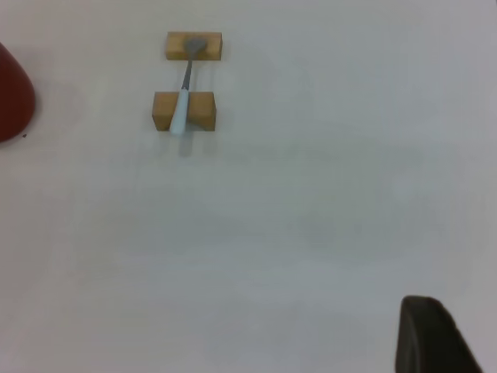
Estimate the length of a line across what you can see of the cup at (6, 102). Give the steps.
Physical size ≈ 9.1 cm
Edges: (6, 49), (6, 139)
Size in pixels = 139 - 49 = 90 px
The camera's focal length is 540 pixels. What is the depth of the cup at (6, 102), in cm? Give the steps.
Distance = focal length × physical size / size in pixels = 540 × 9.1 / 90 = 54.6 cm
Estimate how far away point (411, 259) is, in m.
0.495
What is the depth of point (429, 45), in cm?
62.1
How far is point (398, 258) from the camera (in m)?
0.495
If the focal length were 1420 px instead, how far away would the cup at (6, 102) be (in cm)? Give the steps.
Distance = focal length × physical size / size in pixels = 1420 × 9.1 / 90 = 143.6 cm
